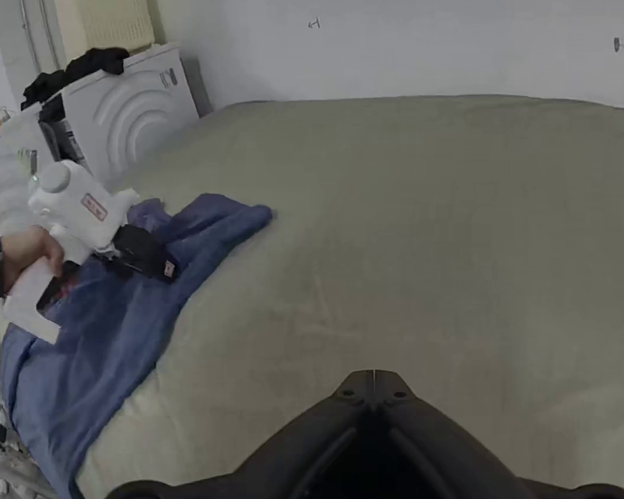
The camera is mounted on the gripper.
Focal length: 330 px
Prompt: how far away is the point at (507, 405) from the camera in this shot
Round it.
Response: approximately 21 centimeters

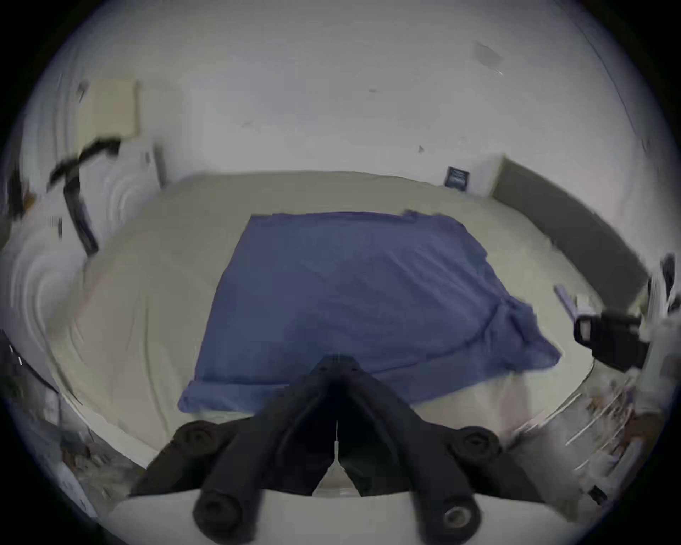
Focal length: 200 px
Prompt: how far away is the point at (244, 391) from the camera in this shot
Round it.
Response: approximately 21 centimeters

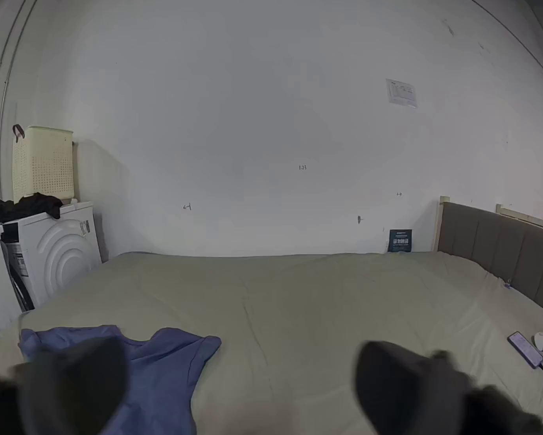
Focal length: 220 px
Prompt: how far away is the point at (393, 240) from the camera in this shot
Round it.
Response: approximately 127 centimeters

